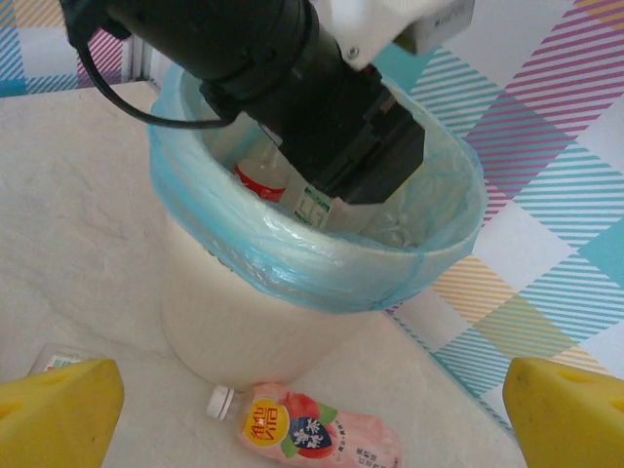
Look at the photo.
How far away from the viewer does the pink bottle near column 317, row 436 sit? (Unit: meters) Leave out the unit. 0.381
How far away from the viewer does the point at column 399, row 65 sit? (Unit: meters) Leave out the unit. 0.467
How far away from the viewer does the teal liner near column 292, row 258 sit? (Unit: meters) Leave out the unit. 0.225
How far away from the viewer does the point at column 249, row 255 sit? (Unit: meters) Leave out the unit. 0.234
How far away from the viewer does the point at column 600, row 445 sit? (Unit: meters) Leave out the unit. 0.065
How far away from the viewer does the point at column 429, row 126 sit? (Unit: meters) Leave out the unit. 0.386
